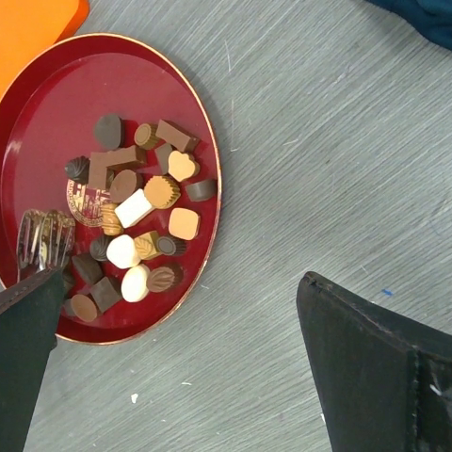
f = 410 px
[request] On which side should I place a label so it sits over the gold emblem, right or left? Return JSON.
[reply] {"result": "left"}
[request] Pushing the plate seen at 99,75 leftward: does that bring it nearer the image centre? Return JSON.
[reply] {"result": "no"}
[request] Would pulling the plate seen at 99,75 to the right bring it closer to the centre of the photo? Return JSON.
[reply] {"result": "yes"}
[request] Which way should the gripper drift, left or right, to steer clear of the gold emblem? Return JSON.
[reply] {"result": "right"}
